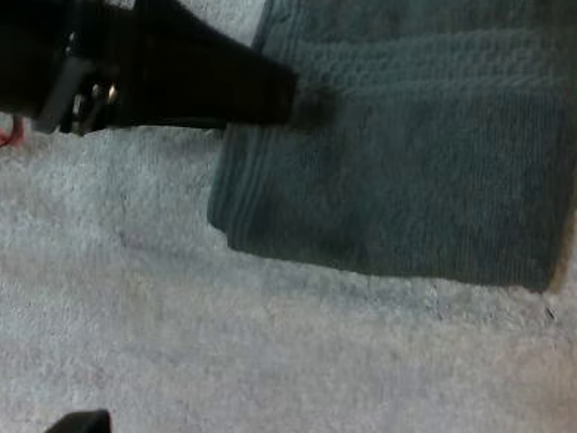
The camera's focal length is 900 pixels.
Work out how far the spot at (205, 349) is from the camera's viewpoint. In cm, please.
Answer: approx. 41.0 cm
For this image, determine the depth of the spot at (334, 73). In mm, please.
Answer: approx. 413 mm
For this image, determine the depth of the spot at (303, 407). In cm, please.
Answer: approx. 38.8 cm
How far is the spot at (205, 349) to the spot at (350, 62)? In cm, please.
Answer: approx. 14.7 cm
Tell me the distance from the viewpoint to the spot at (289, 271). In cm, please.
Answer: approx. 40.2 cm
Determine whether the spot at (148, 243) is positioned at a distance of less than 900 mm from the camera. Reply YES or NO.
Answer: YES
